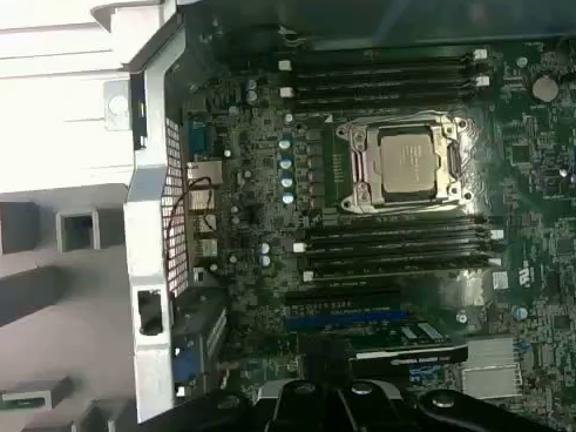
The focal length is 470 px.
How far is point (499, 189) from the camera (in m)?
0.361
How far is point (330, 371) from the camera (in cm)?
13.9
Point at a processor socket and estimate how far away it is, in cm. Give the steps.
Pixel: (405, 156)
Endpoints: (352, 166), (458, 157)
Apparent size = √((458 − 352)² + (166 − 157)²) = 106 px
Actual size ≈ 8.2 cm
Distance = focal length × actual size ÷ apparent size = 470 × 8.2 ÷ 106 = 36.4 cm
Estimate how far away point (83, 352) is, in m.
0.360
